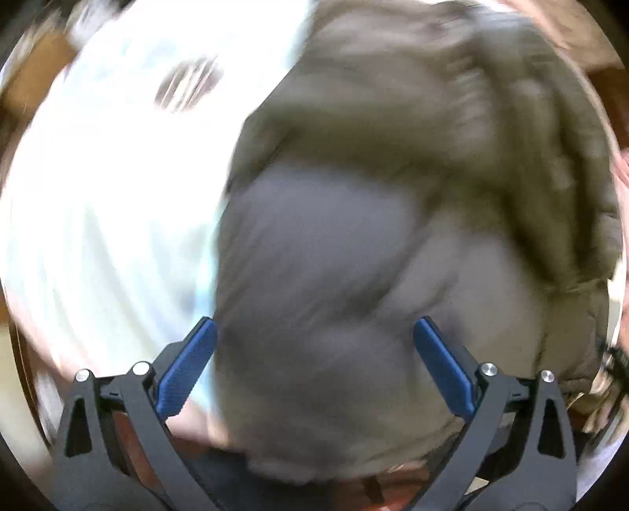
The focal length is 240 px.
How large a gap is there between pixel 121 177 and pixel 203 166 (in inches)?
2.91

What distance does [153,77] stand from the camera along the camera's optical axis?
14.1cm

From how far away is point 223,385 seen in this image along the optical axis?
0.127m

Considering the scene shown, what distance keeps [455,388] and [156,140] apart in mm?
229

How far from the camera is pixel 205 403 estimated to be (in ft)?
0.415

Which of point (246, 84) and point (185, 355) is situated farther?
point (246, 84)

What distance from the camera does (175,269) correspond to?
0.135 metres

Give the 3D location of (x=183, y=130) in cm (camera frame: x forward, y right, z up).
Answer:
(14.5, -9.7, 9.0)

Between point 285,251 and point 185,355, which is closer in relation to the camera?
point 185,355

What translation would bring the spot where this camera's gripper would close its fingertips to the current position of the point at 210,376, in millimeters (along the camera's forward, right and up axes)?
(-2, -65, -43)

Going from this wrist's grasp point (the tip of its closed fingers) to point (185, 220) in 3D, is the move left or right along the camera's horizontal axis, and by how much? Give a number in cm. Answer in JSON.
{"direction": "left", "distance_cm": 8.2}

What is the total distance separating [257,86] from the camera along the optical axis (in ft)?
0.493

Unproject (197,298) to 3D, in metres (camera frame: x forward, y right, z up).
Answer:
(0.134, -0.071, -0.028)

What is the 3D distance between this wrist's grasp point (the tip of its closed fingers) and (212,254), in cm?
7.1

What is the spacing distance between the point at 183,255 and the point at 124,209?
6.5 centimetres

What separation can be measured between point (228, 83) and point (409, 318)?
8.30 inches

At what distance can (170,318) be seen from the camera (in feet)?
0.429

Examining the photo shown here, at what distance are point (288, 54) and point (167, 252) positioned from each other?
181mm

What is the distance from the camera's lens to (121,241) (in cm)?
13.1

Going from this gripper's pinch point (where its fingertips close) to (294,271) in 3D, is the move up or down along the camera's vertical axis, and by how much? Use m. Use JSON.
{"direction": "up", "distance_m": 0.025}

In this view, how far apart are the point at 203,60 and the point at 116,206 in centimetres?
14.5

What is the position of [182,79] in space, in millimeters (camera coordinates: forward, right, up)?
(145, -113, 148)

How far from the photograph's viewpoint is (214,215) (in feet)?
0.461

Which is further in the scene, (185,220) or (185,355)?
(185,220)

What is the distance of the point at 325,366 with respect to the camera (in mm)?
124
